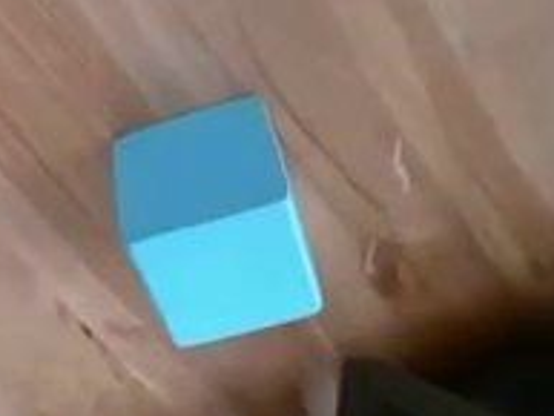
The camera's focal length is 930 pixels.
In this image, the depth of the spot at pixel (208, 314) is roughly 17 centimeters.
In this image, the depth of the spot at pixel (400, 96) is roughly 19 centimeters.
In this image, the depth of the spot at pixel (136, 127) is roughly 18 centimeters.
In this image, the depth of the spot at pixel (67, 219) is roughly 19 centimeters.
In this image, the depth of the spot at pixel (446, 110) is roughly 19 centimeters.
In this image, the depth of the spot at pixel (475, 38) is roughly 18 centimeters.
